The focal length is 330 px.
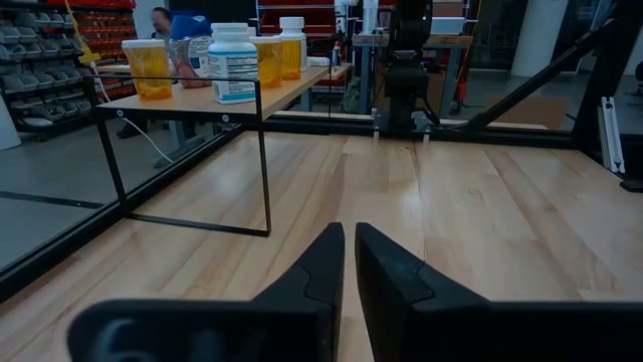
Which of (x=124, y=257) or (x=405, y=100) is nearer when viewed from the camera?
(x=124, y=257)

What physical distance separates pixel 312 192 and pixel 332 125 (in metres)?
0.307

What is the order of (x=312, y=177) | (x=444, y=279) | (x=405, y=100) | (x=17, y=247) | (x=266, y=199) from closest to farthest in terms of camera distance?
(x=444, y=279)
(x=266, y=199)
(x=312, y=177)
(x=405, y=100)
(x=17, y=247)

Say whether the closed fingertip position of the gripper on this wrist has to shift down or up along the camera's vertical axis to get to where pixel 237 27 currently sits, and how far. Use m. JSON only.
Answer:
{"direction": "up", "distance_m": 0.184}

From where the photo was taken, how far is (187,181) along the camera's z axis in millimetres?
527

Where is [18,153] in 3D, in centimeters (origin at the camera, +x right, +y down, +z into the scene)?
(-279.2, -28.2, 294.8)

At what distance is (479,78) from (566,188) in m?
5.456

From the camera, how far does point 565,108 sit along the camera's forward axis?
2.381 meters

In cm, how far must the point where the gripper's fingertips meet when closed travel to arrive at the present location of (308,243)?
27.6

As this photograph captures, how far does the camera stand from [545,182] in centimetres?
52.8

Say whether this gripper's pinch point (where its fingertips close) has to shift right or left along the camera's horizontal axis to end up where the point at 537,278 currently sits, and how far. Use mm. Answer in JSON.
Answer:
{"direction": "right", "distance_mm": 208}

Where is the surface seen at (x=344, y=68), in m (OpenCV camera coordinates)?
(0.144, -0.813, 2.294)

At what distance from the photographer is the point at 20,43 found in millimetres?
3087

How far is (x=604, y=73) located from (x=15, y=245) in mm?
2517

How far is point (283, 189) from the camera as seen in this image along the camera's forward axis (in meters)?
0.502

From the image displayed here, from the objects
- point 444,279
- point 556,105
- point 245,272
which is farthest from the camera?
point 556,105

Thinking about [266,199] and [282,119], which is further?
[282,119]

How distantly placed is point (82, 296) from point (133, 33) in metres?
5.132

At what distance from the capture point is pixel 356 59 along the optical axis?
254.7cm

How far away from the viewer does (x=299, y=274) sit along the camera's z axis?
70mm

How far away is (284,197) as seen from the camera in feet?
1.570

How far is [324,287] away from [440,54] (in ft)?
8.604

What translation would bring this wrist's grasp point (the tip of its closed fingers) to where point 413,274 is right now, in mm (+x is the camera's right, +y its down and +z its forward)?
(9, 0, -39)

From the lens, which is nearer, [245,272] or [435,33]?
[245,272]

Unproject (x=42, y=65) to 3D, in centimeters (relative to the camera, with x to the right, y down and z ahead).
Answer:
(-289.7, -121.9, 332.1)

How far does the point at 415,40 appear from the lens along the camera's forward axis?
64.3cm

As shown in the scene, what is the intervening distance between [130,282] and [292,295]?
0.329 m
